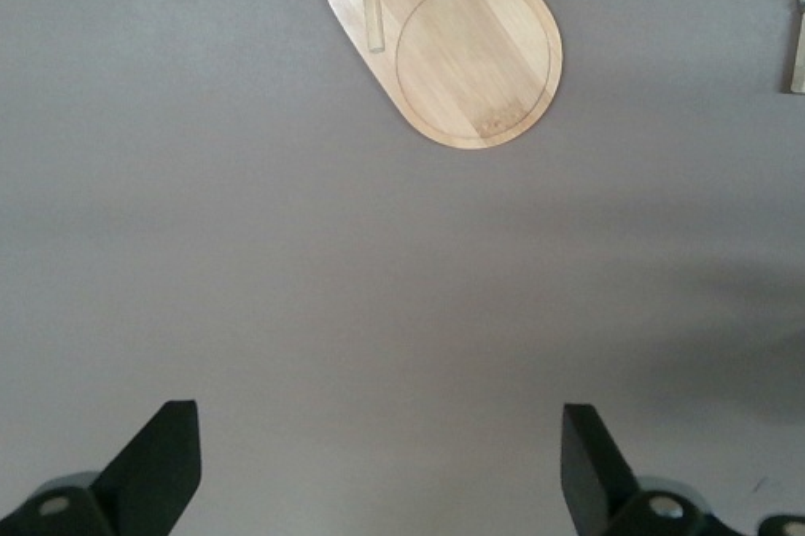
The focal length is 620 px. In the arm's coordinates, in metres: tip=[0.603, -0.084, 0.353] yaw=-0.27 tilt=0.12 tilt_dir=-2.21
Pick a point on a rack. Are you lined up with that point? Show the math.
Rack: at (446, 24)
Where the gripper would land: (425, 193)
Gap right in the image ~ 0.019 m
Gap up in the image ~ 0.135 m
Image right, in the arm's axes = (cos(yaw), sin(yaw)) = (cos(-0.27), sin(-0.27)) = (0.964, -0.267)
Image up, in the arm's axes = (-sin(yaw), cos(yaw)) = (0.267, 0.964)
Move = gap right * image right + gap up * image up = 0.019 * (0.964, -0.267) + 0.135 * (0.267, 0.964) = (0.054, 0.125) m
Goal = tip + move = (0.603, -0.084) + (0.054, 0.125) = (0.657, 0.041) m
Length of the move = sqrt(0.054**2 + 0.125**2) = 0.136 m
Lined up (within 0.02 m)? 0.136 >= 0.02, so no
